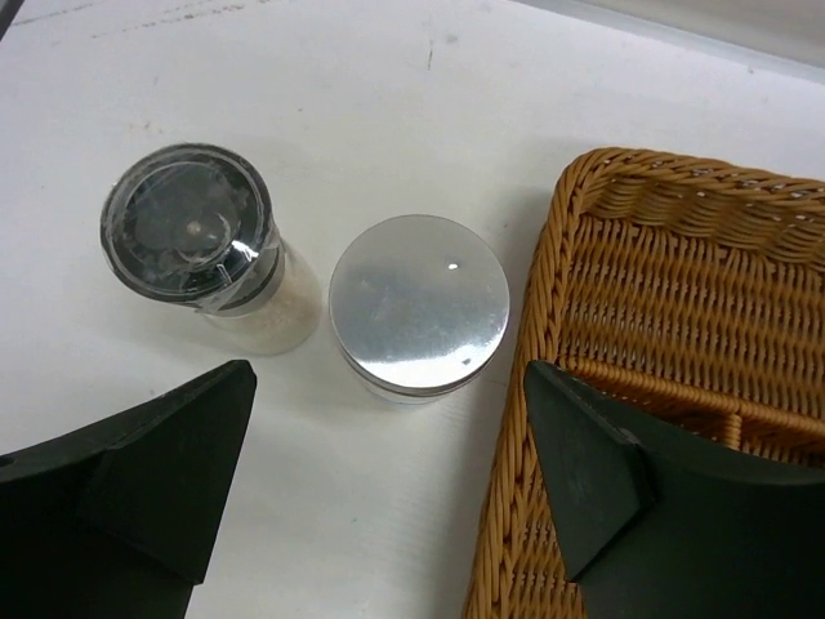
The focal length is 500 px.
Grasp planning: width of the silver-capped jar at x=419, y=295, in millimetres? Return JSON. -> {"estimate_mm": 56}
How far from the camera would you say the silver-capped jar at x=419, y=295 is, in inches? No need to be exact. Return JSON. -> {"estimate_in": 6}
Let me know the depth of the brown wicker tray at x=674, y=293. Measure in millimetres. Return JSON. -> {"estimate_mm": 307}
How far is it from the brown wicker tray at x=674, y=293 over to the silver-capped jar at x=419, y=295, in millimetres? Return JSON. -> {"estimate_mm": 220}
